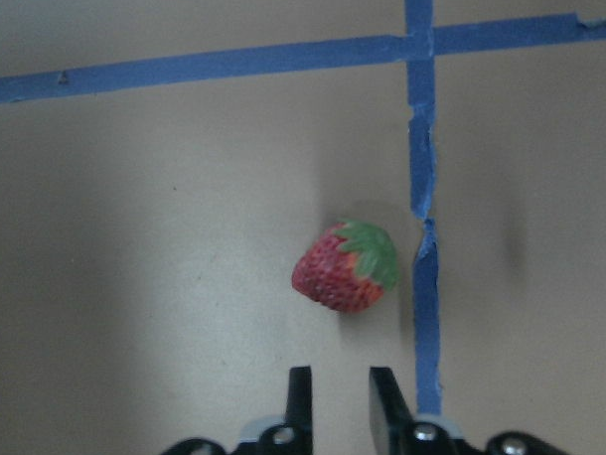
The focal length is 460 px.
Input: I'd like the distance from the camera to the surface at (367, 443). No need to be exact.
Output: 19 centimeters
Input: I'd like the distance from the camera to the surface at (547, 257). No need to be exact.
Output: 17 centimeters
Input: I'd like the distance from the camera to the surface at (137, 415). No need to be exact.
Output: 20 centimeters
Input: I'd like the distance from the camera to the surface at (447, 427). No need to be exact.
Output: 18 centimeters
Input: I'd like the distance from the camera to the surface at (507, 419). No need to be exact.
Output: 18 centimeters
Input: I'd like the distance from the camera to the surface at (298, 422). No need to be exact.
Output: 12 centimeters
